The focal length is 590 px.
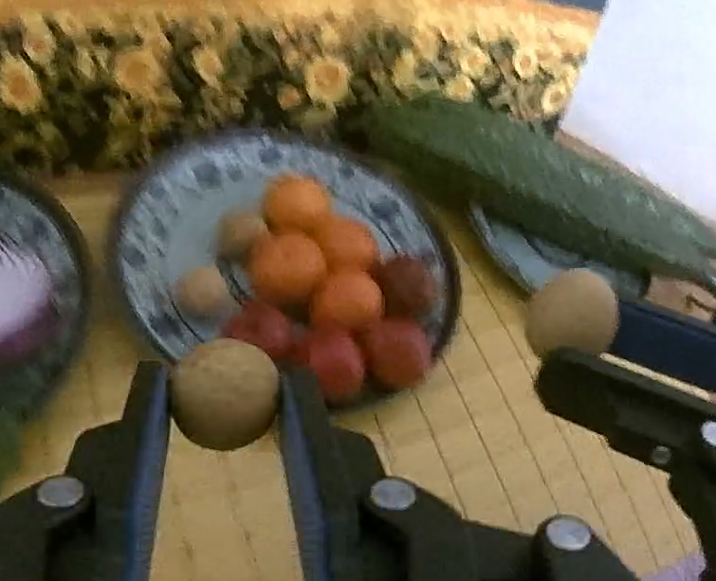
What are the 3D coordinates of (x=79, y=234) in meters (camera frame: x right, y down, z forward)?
(-0.129, -0.025, 0.247)

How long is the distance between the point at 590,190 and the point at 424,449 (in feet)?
0.615

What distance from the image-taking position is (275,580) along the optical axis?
20.6cm

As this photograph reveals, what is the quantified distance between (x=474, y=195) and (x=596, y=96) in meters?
0.202

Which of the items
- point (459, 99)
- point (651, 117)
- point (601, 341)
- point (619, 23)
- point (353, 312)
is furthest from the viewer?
point (651, 117)

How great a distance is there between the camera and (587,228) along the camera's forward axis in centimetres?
33.0

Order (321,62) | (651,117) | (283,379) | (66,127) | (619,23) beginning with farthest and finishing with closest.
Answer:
(651,117) > (619,23) > (321,62) > (66,127) > (283,379)

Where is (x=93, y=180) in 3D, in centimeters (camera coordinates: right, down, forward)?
(-14.9, -6.2, 30.1)

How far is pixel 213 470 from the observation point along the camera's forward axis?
226mm

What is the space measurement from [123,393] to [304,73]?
202 mm

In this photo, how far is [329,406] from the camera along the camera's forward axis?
23.4 centimetres

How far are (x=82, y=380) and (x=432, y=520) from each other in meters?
0.196

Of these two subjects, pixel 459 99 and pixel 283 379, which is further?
pixel 459 99

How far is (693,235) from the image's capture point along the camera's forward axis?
0.355 meters

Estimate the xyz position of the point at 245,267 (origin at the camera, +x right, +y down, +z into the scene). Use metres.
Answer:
(-0.056, -0.011, 0.284)

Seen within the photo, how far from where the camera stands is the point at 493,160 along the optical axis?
1.052 feet

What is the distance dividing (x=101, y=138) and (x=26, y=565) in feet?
0.911

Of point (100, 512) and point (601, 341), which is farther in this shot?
point (601, 341)

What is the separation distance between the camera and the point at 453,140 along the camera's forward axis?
31.9 centimetres

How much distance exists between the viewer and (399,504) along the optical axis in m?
0.084

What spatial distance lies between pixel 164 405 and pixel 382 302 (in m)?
0.162

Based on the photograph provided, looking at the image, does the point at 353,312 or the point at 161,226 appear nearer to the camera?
the point at 353,312

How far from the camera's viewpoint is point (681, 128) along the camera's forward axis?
0.430 m
